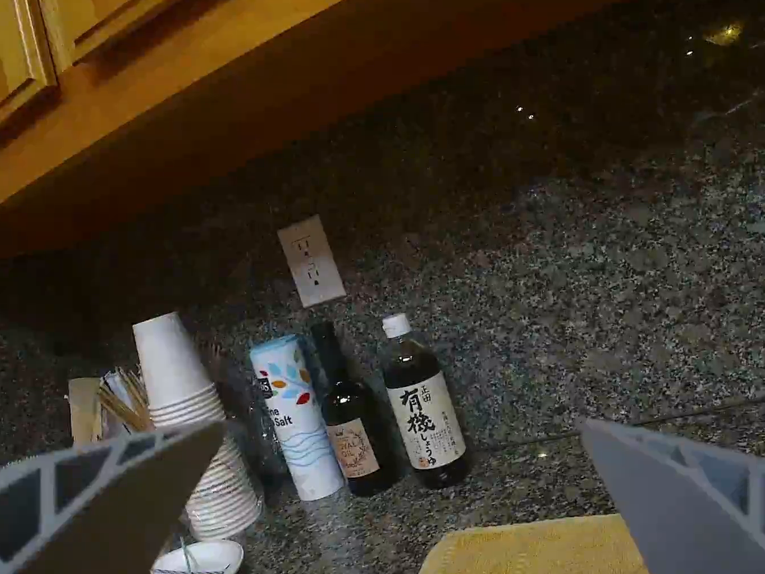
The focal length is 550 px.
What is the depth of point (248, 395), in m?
0.814
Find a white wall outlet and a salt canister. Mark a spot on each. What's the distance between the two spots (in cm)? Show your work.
White wall outlet: pixel (307, 251), depth ≈ 73.6 cm
Salt canister: pixel (277, 361), depth ≈ 70.3 cm
Gap across the image ≈ 14.6 cm
Depth gap = 73.6 - 70.3 = 3.3 cm
Total distance = √(gap across the image² + depth gap²) = √(14.6² + 3.3²) = 15.0 cm
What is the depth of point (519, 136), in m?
0.615
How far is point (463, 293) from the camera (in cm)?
67.1
